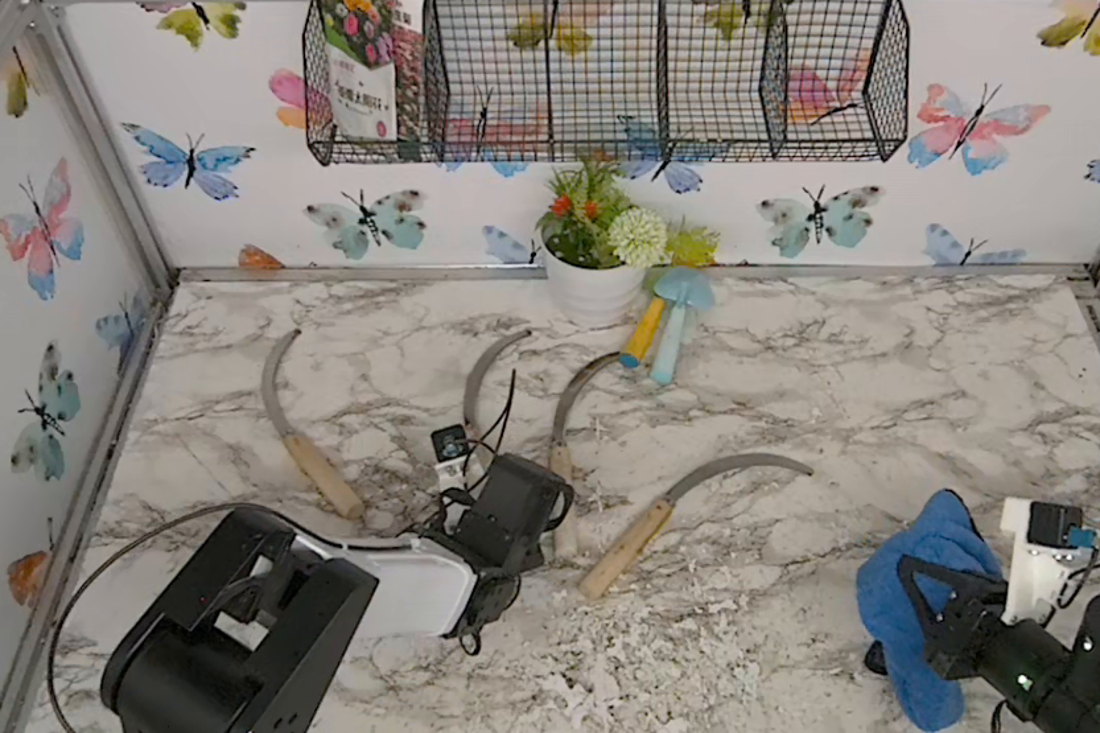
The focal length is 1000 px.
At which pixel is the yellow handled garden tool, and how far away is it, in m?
(645, 329), 1.152 m
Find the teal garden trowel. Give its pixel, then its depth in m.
(684, 285), 1.191 m
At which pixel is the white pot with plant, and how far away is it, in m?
(600, 248), 1.075 m
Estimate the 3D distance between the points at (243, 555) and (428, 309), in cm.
68.6
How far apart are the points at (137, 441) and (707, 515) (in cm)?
61.5
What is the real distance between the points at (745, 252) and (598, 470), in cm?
37.7
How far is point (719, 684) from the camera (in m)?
0.906
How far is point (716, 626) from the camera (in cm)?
94.1
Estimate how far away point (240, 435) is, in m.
1.083
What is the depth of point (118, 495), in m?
1.039
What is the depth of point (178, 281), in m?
1.252
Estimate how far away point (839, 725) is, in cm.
88.2
